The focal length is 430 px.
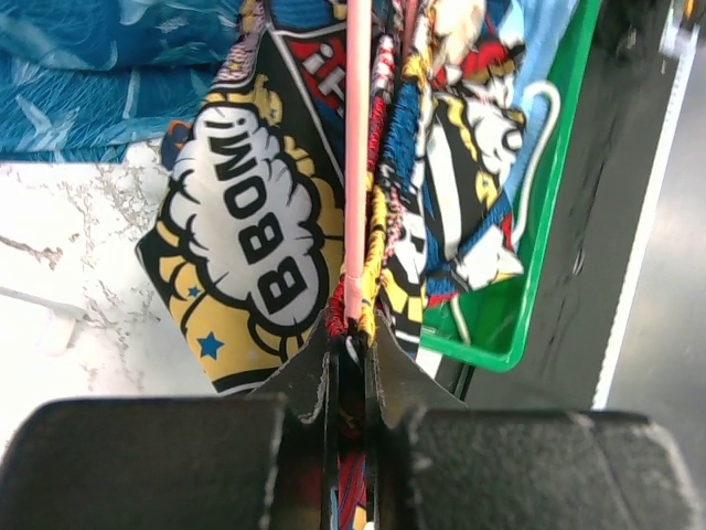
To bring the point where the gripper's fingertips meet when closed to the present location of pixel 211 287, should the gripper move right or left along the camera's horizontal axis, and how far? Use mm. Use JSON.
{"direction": "left", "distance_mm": 77}

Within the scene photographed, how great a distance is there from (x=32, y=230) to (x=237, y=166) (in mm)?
202

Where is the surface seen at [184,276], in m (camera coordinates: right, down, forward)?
(-0.093, 0.005, 0.229)

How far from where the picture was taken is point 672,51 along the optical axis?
0.463m

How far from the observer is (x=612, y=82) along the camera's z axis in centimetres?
44.1

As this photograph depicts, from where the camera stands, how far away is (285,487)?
4.1 cm

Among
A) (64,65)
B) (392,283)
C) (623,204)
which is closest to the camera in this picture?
(392,283)

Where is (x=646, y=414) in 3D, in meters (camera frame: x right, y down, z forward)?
(0.263, 0.135, 0.391)

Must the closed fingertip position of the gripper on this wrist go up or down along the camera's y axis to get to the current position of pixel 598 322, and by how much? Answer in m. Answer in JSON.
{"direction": "down", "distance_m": 0.033}

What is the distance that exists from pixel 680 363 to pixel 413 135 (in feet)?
1.295

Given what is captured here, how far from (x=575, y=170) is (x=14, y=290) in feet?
1.595

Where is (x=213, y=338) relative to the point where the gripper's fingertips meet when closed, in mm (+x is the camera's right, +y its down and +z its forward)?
(-74, 19, 76)

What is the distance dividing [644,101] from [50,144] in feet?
1.791

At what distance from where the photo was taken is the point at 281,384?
0.085 metres

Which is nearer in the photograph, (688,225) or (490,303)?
(490,303)

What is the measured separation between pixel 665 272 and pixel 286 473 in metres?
0.486

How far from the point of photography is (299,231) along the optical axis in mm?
222

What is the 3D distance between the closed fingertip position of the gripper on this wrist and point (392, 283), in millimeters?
23

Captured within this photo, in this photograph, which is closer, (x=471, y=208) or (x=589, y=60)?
(x=471, y=208)

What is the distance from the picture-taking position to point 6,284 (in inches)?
12.36

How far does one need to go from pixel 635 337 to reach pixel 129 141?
1.552 ft

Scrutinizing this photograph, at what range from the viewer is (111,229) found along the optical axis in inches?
13.11

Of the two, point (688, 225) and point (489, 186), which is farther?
point (688, 225)

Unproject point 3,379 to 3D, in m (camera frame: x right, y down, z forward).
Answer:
(-0.253, 0.080, 0.304)

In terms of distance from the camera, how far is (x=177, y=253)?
0.230 m

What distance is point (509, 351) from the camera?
31.3cm

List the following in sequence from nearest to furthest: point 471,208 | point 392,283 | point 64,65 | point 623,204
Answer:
point 392,283 < point 471,208 < point 64,65 < point 623,204
